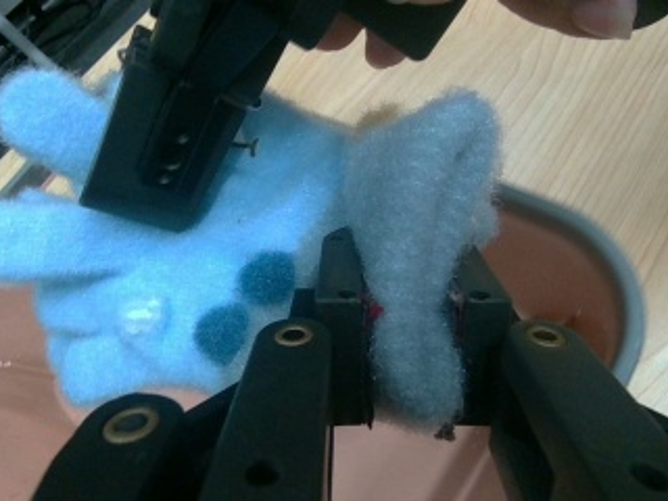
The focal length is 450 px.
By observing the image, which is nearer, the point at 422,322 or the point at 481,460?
the point at 422,322

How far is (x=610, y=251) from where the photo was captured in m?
0.130

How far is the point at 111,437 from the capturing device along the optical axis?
0.179 feet

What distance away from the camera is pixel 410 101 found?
0.286 meters

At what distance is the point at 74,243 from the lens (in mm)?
107

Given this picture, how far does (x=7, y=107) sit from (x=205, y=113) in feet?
0.118

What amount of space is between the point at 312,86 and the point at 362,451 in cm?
23.8

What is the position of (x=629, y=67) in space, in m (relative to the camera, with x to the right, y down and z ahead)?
(0.168, -0.104, 0.249)

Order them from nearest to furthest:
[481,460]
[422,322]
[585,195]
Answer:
[422,322], [481,460], [585,195]

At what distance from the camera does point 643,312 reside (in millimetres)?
122

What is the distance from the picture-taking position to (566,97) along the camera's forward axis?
9.97 inches

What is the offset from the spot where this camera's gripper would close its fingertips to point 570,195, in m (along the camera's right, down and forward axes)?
(0.108, -0.036, 0.115)

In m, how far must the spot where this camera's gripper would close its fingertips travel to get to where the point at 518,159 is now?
0.170

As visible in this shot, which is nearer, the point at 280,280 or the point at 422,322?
the point at 422,322

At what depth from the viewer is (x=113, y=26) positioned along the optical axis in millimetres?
1587

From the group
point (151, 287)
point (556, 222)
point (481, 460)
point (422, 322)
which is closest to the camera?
point (422, 322)

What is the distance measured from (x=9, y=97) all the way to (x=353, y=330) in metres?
0.074

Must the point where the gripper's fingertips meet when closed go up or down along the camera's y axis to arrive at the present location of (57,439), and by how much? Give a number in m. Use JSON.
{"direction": "down", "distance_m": 0.086}

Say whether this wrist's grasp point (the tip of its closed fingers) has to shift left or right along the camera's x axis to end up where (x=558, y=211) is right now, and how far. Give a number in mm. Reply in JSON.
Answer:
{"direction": "right", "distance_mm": 59}

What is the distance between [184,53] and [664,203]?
8.97 inches

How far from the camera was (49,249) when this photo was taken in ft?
0.370

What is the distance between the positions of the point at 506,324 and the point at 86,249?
0.090 metres

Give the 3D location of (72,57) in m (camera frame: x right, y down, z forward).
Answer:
(-0.898, -0.664, 1.582)

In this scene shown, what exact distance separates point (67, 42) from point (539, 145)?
1.865 m

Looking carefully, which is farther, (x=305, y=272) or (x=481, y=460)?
(x=481, y=460)

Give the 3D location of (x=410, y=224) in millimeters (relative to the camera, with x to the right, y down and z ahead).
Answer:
(14, -5, 83)

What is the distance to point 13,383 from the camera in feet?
0.801
